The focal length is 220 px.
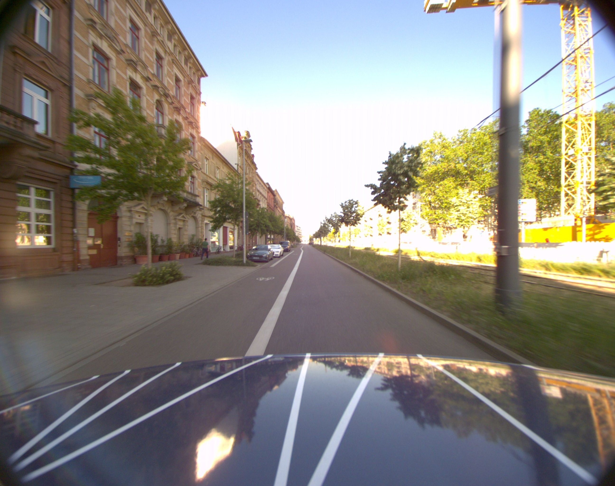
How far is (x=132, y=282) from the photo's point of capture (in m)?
7.71

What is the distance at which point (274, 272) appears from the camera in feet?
42.1

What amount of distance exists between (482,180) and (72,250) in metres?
52.5

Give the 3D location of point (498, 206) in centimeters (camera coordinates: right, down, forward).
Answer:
(332, -68, 377)

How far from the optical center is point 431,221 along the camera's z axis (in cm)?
4073

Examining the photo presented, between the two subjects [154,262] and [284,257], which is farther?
[284,257]

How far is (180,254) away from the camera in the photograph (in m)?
17.5

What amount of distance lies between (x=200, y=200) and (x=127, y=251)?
1021 centimetres

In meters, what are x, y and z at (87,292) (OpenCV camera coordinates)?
(-7.15, 1.51, 7.00)

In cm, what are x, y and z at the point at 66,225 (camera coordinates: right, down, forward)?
(-1106, -92, 984)

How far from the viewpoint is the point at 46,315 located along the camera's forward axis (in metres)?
4.88

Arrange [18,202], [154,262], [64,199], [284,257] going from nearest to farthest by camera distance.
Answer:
[18,202] → [64,199] → [154,262] → [284,257]

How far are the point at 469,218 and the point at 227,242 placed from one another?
27.4 meters

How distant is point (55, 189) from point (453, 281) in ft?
55.2

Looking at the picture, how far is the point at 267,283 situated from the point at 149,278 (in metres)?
4.28

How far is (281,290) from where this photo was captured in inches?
310

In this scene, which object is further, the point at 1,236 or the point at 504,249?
the point at 1,236

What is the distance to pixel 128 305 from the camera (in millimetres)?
5825

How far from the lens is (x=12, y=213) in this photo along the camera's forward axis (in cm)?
810

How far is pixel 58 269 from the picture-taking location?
9649 millimetres

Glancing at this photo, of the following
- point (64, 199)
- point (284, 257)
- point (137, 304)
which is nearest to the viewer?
point (137, 304)

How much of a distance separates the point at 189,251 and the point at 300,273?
1226 centimetres

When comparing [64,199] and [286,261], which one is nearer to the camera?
[64,199]
